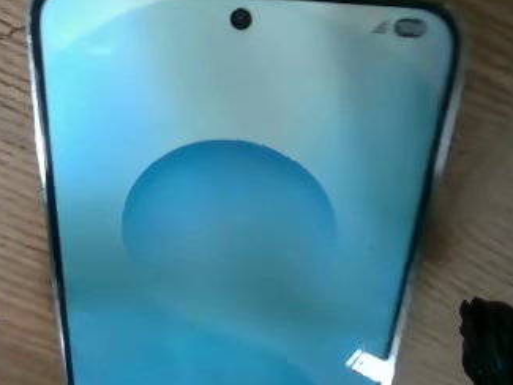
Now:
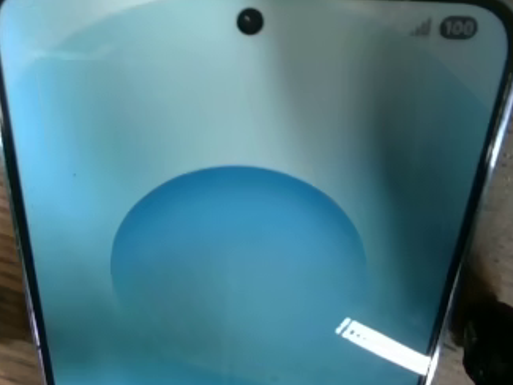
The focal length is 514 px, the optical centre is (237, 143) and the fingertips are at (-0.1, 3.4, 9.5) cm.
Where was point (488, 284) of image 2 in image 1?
[455, 263]
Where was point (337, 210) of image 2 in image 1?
[312, 181]
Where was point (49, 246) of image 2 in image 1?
[71, 201]
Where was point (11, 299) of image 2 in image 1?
[36, 256]
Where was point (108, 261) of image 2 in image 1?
[120, 214]
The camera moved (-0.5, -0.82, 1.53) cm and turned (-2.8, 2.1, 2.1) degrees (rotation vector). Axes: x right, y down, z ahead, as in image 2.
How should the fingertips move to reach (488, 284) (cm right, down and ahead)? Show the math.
Same point in image 1: (455, 263)
Lens distortion: small
Without the rotation = (455, 263) rotated by (2.8, -2.1, -2.1) degrees = (435, 228)
Disparity in y = 228 − 284 = -56 px
Pixels from centre = 228 − 143 = 85 px
Depth = (focal length × move down − pixels from centre × move ahead) / disparity = (514 × (-0.82) − 85 × 1.53) / (-56) = (-421.48 − 130.05) / (-56) = -551.53 / (-56) = 9.8 cm
Right of the camera = (x − centre x) × depth / focal length = (488 − 237) × 9.8 / 514 = 4.8 cm
Down from the camera = (y − centre y) × depth / focal length = (284 − 143) × 9.8 / 514 = 2.7 cm
From the fingertips = (right, down, depth) − fingertips = (4.8, 2.7, 9.8) − (-0.1, 3.4, 9.5) = (4.9, -0.7, 0.3) cm
If I closed now, would that point be between the fingertips? maybe
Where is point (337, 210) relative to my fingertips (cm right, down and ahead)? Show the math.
Same point in image 1: (312, 181)
Lens distortion: small
Without the rotation = (312, 181) rotated by (2.8, -2.1, -2.1) degrees = (294, 153)
Disparity in y = 153 − 210 = -57 px
Pixels from centre = 153 − 143 = 10 px
Depth = (focal length × move down − pixels from centre × move ahead) / disparity = (514 × (-0.82) − 10 × 1.53) / (-57) = (-421.48 − 15.3) / (-57) = -436.78 / (-57) = 7.7 cm
Right of the camera = (x − centre x) × depth / focal length = (337 − 237) × 7.7 / 514 = 1.5 cm
Down from the camera = (y − centre y) × depth / focal length = (210 − 143) × 7.7 / 514 = 1.0 cm
From the fingertips = (right, down, depth) − fingertips = (1.5, 1.0, 7.7) − (-0.1, 3.4, 9.5) = (1.6, -2.4, -1.8) cm
If I closed now, would that point be between the fingertips? no
